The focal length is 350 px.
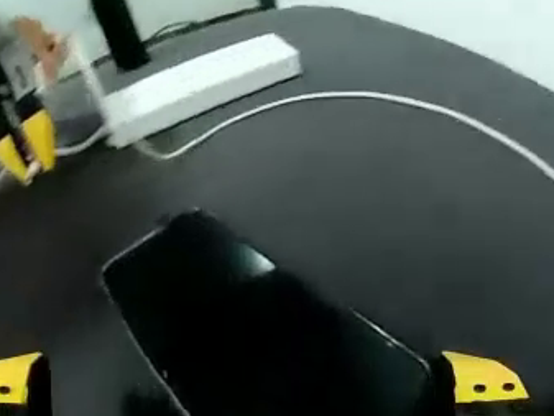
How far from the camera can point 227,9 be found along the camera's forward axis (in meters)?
0.85

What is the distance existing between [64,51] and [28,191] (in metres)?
0.14

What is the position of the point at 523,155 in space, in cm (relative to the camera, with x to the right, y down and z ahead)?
(17.2, -3.4, 19.4)

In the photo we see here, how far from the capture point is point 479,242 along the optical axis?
0.15m

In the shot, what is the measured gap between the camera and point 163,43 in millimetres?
631

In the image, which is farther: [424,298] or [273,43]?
[273,43]

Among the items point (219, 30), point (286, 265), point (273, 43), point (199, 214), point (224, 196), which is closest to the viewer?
point (286, 265)

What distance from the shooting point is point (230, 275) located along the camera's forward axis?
0.15 meters

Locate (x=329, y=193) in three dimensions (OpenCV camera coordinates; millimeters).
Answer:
(31, -9, 201)

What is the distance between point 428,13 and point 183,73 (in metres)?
0.35

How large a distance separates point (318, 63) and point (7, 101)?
32.2 cm

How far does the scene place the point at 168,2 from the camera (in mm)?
782

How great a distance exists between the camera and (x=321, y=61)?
1.228 ft

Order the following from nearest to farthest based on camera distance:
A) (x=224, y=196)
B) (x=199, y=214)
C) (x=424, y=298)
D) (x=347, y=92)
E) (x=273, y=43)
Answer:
1. (x=424, y=298)
2. (x=199, y=214)
3. (x=224, y=196)
4. (x=347, y=92)
5. (x=273, y=43)

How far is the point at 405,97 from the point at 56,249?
0.30 meters

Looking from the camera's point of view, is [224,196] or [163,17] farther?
[163,17]

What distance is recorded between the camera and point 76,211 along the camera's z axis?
0.762 ft

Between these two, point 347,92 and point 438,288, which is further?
point 347,92

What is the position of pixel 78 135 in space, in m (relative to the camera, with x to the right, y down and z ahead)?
(-0.228, -0.083, 0.347)

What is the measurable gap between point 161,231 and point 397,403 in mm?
128

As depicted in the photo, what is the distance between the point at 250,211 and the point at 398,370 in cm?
13.0

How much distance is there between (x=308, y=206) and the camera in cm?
19.6

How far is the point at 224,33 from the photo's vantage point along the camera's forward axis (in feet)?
1.91
